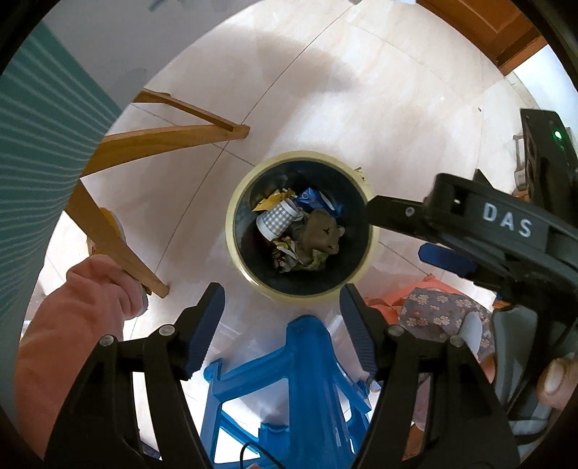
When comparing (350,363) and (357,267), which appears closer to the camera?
(357,267)

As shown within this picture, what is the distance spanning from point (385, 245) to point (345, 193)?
11.33 inches

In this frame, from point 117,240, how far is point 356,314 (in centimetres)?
32.1

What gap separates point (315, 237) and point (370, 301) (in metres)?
0.26

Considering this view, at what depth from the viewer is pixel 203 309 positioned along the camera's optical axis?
0.09 metres

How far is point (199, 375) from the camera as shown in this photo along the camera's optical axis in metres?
0.57

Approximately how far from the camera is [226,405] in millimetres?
569

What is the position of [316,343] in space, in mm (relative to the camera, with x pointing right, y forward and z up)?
(80, 478, -277)

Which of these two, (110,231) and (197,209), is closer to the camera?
(110,231)

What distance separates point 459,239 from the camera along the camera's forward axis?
0.198 feet

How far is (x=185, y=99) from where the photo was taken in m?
0.56

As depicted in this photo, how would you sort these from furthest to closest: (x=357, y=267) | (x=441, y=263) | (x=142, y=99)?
1. (x=142, y=99)
2. (x=357, y=267)
3. (x=441, y=263)

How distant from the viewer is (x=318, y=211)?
0.45 m

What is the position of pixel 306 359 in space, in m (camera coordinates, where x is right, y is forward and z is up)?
(0.050, 0.421, -0.285)

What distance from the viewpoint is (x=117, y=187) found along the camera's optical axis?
552 mm

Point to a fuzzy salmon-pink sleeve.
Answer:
[69, 332]

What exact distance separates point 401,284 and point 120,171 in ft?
3.09

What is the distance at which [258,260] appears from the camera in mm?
450
